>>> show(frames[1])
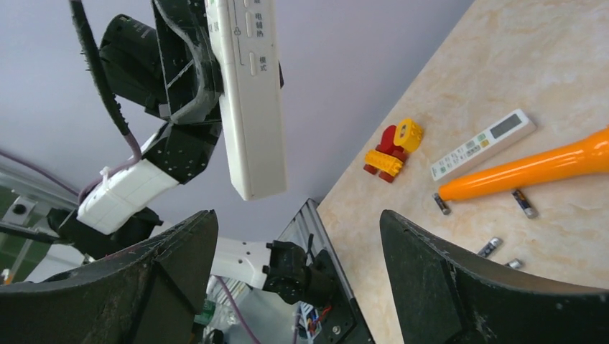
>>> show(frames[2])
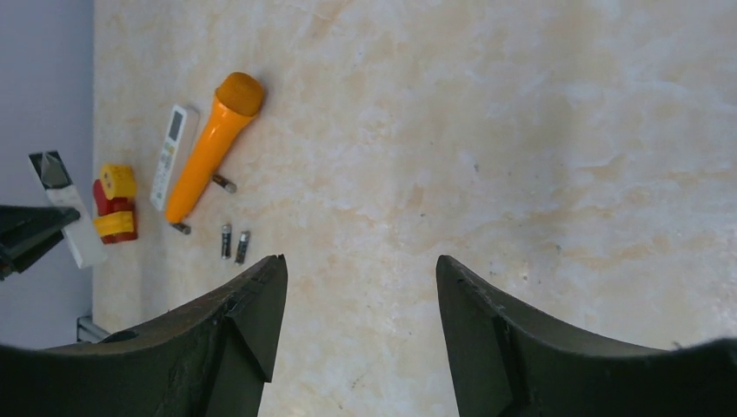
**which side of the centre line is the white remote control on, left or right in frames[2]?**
left

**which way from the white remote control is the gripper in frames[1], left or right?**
left

